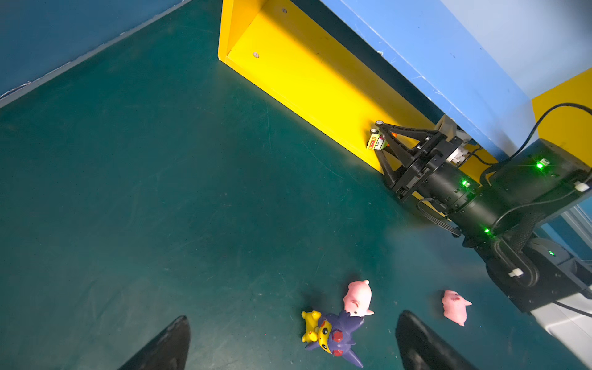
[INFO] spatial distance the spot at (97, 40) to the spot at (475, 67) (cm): 48.1
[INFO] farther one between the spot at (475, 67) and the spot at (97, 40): spot at (475, 67)
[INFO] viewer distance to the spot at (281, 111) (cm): 31.1
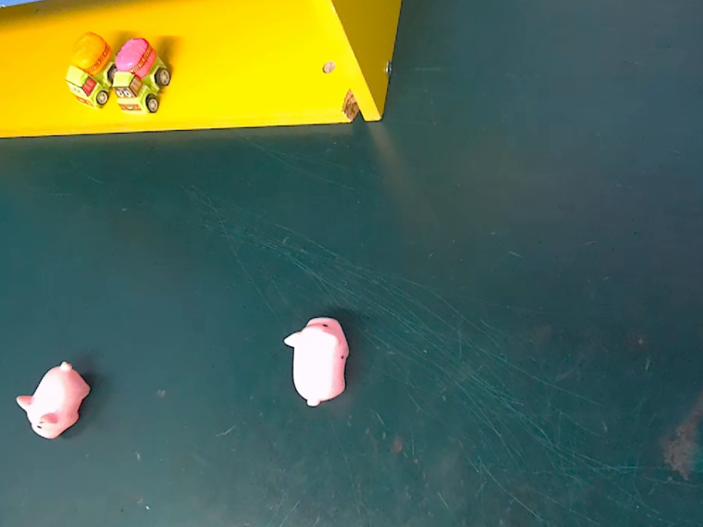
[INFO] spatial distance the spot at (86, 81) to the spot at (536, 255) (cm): 37.2
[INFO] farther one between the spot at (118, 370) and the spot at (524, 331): spot at (118, 370)
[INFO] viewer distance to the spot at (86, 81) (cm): 42.3
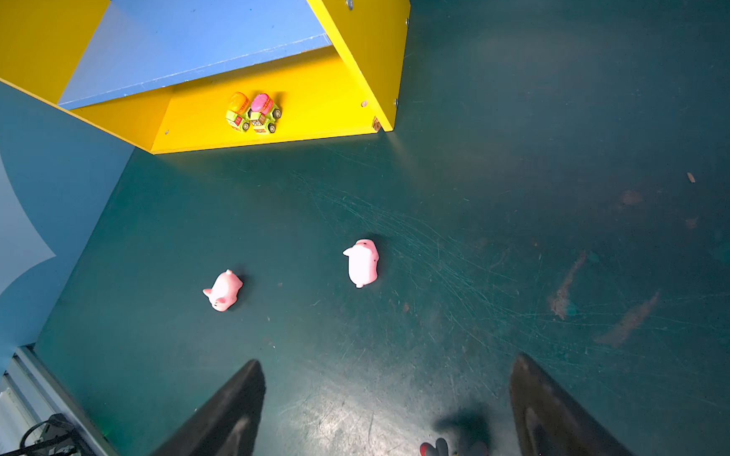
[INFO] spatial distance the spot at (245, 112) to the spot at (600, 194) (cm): 46.2
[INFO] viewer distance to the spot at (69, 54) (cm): 45.1
